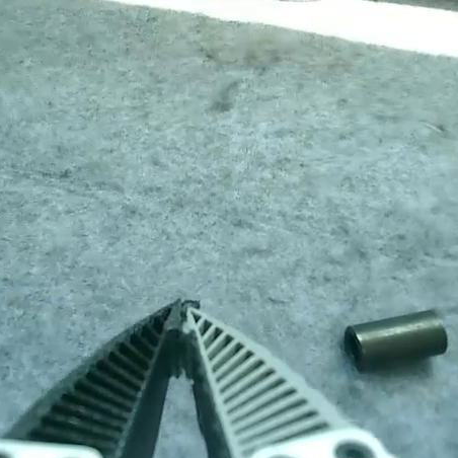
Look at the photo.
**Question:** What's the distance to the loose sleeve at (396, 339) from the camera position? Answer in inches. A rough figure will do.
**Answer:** I'd say 7 inches.

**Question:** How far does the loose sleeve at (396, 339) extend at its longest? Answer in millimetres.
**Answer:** It measures roughly 37 millimetres.

